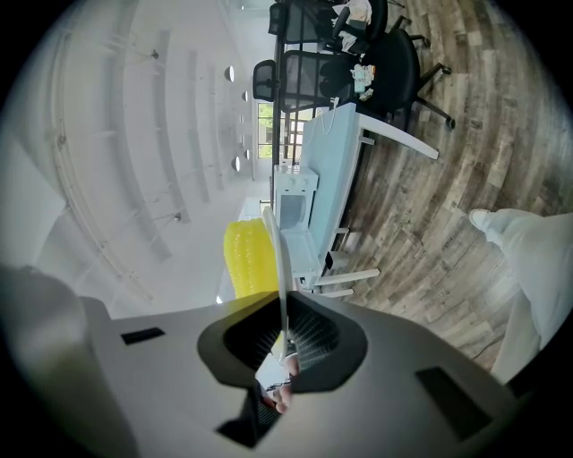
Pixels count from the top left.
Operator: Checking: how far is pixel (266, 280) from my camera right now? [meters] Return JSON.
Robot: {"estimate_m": 0.11}
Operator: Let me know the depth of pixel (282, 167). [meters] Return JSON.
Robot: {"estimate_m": 0.85}
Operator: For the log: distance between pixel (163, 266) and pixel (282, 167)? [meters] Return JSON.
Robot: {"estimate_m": 3.67}
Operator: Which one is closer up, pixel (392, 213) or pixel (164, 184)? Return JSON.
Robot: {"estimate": "pixel (392, 213)"}
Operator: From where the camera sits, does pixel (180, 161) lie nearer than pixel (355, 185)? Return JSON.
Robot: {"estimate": false}
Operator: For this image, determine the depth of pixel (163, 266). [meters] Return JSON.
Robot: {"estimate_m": 2.54}
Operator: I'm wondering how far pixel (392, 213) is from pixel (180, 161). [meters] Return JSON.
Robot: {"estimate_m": 4.97}
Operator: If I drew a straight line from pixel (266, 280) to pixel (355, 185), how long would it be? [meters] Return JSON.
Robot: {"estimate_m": 1.76}
